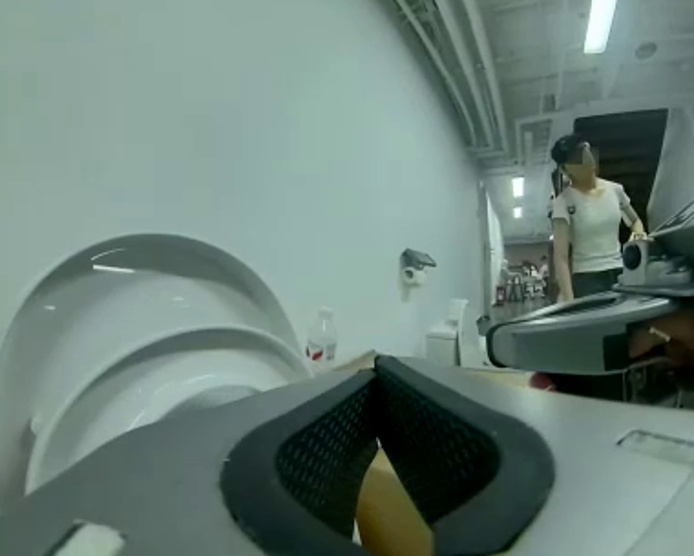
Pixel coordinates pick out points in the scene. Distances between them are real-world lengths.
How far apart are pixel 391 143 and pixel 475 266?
237.7 cm

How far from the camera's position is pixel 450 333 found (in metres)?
1.10

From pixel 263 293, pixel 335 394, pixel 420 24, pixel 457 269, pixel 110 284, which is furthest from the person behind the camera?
pixel 457 269

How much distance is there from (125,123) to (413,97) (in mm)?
1635

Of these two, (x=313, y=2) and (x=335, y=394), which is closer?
(x=335, y=394)

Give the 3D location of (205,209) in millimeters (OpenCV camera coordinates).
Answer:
(-281, -126, 503)

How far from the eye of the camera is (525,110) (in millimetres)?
2454

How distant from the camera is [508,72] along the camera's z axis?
1.97 meters

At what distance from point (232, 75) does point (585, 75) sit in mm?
3266

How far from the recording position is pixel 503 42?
1.62 metres

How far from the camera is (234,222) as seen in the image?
1.835ft

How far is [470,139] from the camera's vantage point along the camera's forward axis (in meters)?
2.90

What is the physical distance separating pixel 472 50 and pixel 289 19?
1.69m

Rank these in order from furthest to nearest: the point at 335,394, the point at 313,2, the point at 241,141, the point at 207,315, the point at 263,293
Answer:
the point at 313,2 → the point at 241,141 → the point at 263,293 → the point at 207,315 → the point at 335,394

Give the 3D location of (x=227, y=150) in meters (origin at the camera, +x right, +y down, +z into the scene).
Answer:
(-0.262, -0.262, 0.524)

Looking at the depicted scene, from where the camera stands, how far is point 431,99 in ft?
5.91

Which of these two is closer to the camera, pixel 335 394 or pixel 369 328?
pixel 335 394

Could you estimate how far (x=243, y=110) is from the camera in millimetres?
542

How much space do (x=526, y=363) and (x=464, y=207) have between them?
286.7 cm

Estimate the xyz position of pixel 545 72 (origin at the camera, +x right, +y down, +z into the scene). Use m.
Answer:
(1.977, -1.944, 1.839)

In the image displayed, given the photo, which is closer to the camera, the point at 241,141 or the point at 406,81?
the point at 241,141

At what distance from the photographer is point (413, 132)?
1.44m

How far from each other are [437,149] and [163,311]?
6.771 feet
